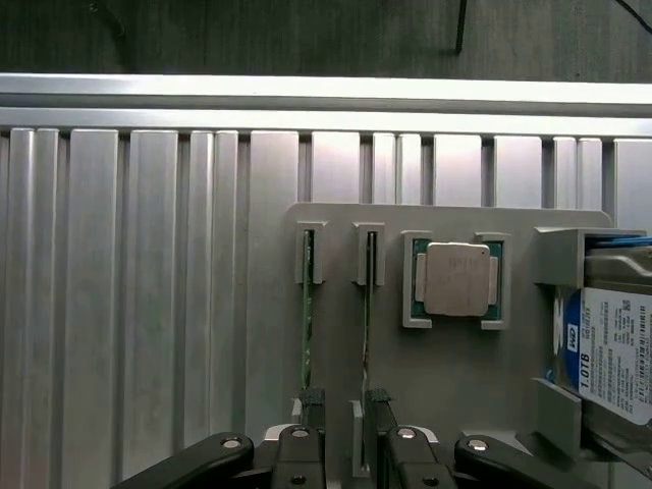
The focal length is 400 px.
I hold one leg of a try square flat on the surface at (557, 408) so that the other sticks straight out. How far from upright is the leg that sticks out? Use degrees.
88°.
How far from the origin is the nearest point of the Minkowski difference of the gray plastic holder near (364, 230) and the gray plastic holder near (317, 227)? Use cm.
2 centimetres.
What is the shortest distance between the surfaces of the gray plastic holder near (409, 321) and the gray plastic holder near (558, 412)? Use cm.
7 centimetres.
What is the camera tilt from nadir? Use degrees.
2°.
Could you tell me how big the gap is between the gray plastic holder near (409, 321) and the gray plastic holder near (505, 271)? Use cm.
3 centimetres.
